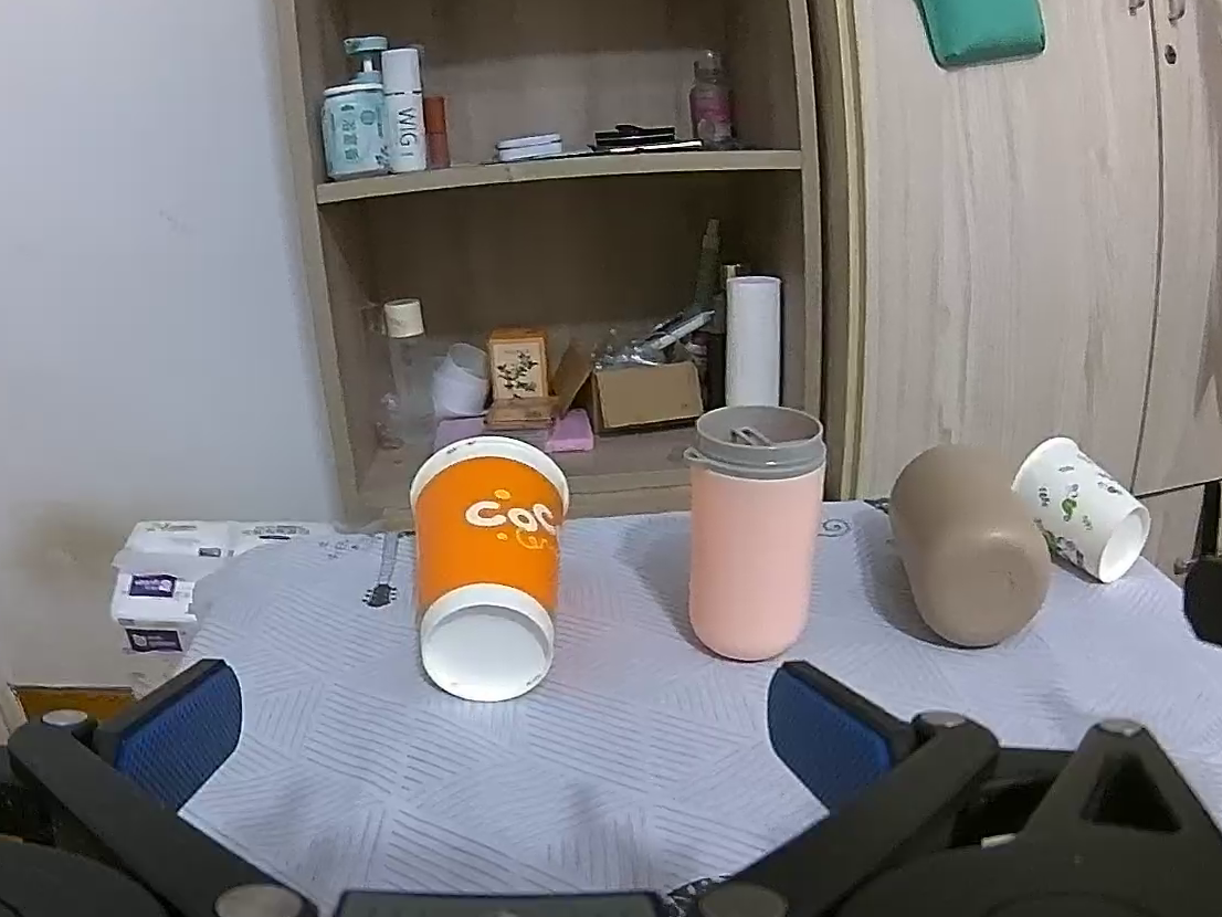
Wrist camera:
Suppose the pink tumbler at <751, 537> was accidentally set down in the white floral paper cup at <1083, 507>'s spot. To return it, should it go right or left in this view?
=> left
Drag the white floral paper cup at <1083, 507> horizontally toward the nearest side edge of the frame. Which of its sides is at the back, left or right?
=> left
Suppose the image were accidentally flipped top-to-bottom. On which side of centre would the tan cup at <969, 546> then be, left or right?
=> right
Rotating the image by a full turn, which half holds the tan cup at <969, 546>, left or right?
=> right
